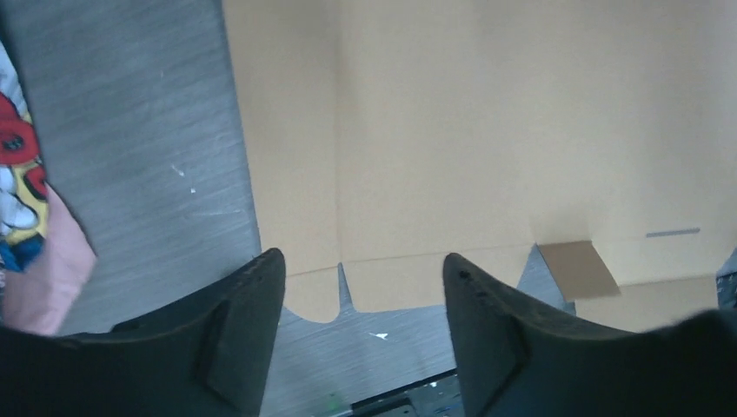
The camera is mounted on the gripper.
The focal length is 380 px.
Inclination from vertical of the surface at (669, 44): 90 degrees
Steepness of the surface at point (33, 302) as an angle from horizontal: 22 degrees
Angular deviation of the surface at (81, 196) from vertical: 90 degrees
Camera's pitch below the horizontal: 56 degrees
